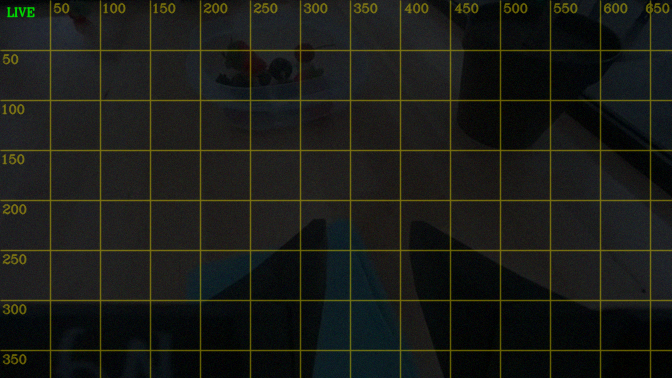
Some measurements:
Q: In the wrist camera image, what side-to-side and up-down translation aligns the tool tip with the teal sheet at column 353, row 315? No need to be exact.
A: left: 2 mm / down: 73 mm
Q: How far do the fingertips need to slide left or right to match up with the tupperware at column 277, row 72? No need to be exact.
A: left: 74 mm
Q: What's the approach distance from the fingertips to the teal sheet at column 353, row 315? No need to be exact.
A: about 53 mm
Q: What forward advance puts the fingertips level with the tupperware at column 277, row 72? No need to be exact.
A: about 286 mm
